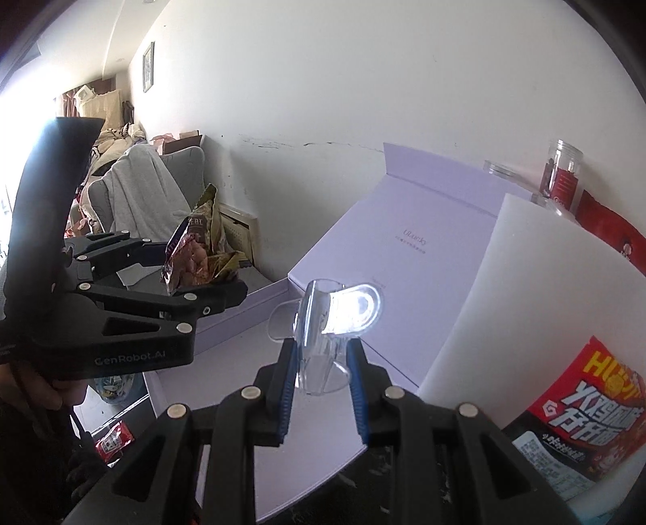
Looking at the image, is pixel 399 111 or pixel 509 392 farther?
pixel 399 111

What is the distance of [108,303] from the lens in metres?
0.084

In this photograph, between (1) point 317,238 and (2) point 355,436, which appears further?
(1) point 317,238

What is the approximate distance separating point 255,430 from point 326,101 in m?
0.582

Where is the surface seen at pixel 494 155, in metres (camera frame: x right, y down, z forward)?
(0.281, -0.201, 0.290)

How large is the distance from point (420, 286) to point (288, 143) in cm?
52.3

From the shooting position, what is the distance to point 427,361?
0.702ft

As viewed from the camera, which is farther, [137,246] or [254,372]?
[254,372]

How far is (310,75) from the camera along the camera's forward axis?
42.7cm

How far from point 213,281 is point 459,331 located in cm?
16.1

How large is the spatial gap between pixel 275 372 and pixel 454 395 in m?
0.158

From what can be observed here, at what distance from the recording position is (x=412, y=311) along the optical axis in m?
0.243

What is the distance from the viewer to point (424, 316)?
236 mm

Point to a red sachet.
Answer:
(113, 440)

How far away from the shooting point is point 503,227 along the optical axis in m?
0.107

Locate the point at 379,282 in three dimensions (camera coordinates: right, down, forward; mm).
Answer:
(66, 4, 274)

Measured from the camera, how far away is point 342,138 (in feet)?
1.546

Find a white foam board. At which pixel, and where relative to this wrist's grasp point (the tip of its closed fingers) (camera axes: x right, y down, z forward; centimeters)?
(525,291), offset (11.7, -3.0, -2.2)

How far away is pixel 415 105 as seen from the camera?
1.099 ft

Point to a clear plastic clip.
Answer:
[331,319]

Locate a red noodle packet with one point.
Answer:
[586, 408]
